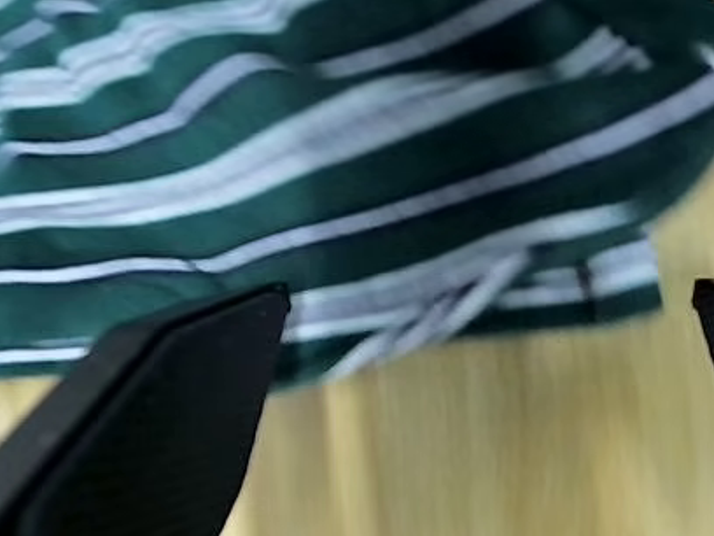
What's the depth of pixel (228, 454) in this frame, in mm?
83 millimetres.
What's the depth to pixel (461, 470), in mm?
129 millimetres.
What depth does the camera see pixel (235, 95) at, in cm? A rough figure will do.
14 centimetres.
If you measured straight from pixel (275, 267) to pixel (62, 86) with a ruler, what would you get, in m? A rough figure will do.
0.09 metres.
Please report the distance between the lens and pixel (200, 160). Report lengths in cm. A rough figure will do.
14 centimetres.
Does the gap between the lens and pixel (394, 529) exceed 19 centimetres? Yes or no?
No.
